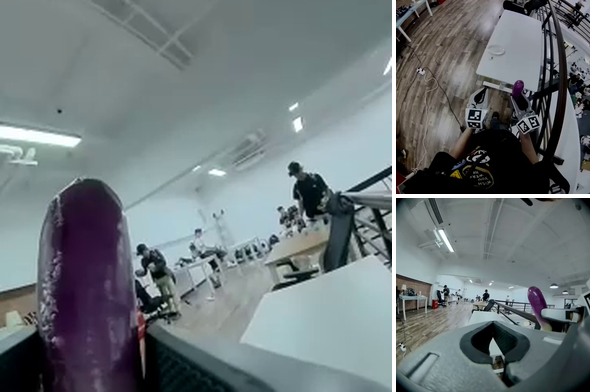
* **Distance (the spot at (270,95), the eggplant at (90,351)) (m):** 3.42
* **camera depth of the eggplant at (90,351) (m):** 0.09
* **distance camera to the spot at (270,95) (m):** 3.09
